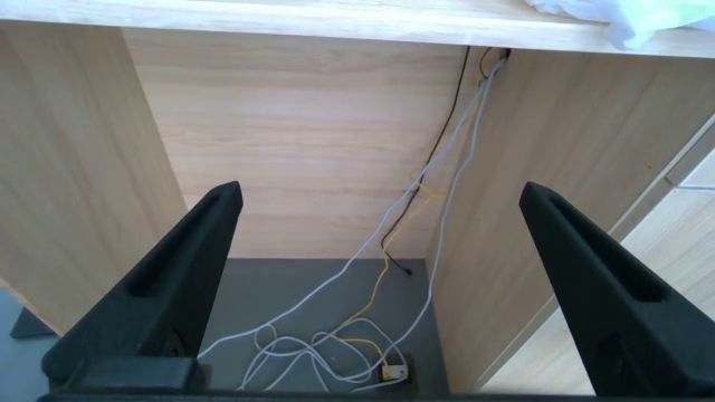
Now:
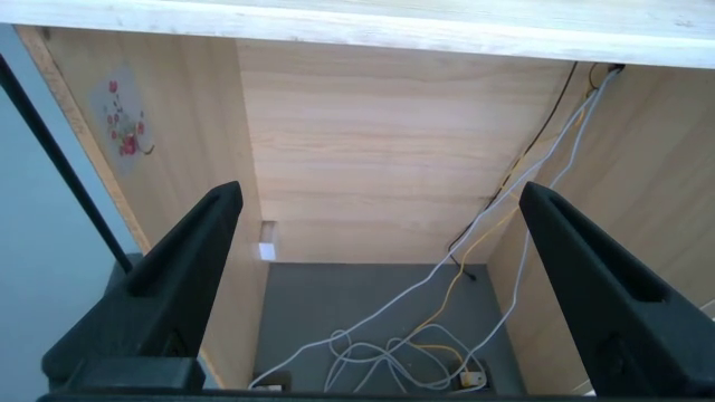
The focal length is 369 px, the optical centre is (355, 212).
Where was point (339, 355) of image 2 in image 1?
[261, 349]
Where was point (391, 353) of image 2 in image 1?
[314, 347]
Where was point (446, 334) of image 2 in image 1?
[373, 328]
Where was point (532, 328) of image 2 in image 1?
[452, 322]
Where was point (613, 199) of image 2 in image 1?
[503, 188]
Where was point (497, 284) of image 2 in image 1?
[431, 278]
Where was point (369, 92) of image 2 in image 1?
[266, 85]
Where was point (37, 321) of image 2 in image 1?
out of view
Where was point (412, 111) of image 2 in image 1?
[314, 103]
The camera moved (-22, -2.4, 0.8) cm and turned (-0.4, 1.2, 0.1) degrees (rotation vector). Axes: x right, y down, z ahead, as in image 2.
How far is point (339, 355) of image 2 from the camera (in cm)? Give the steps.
Same point in image 1: (261, 349)
Lens distortion: small
Without the rotation = (261, 349) rotated by (0.4, -1.2, -0.1) degrees = (253, 347)
Shift in x = 253 - 339 = -86 px
Pixels from centre = 253 - 355 = -102 px
Depth = (focal length * move right - pixels from centre * move ahead) / shift = (369 * (-22) - (-102) * 0.8) / (-86) = (-8118 - (-81.6)) / (-86) = -8036.4 / (-86) = 93.4 cm
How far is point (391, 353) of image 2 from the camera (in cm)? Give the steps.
Same point in image 1: (314, 347)
Lens distortion: small
Without the rotation = (314, 347) rotated by (0.4, -1.2, -0.1) degrees = (307, 345)
Shift in x = 307 - 391 = -84 px
Pixels from centre = 307 - 355 = -48 px
Depth = (focal length * move right - pixels from centre * move ahead) / shift = (369 * (-22) - (-48) * 0.8) / (-84) = (-8118 - (-38.4)) / (-84) = -8079.6 / (-84) = 96.2 cm
